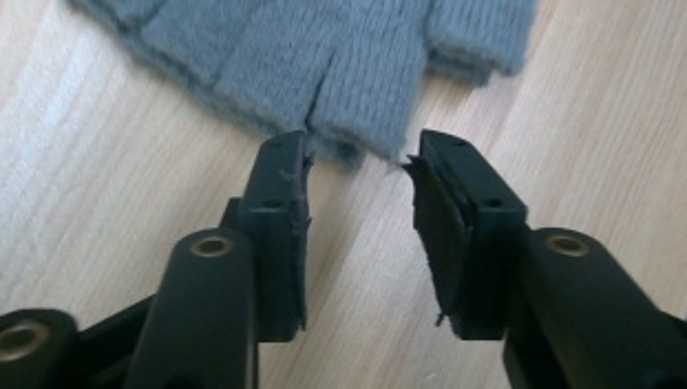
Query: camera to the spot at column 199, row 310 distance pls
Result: 6.2 cm
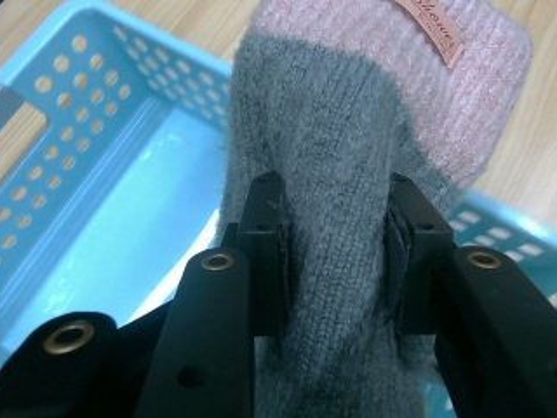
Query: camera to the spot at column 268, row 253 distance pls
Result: 8.1 cm
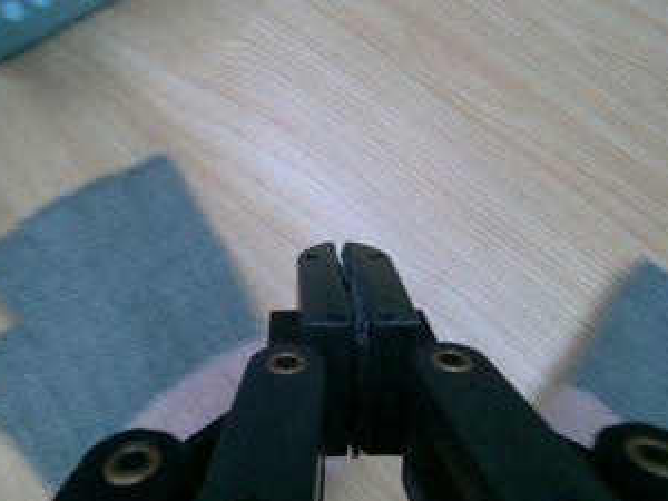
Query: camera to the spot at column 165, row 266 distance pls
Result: 18.9 cm
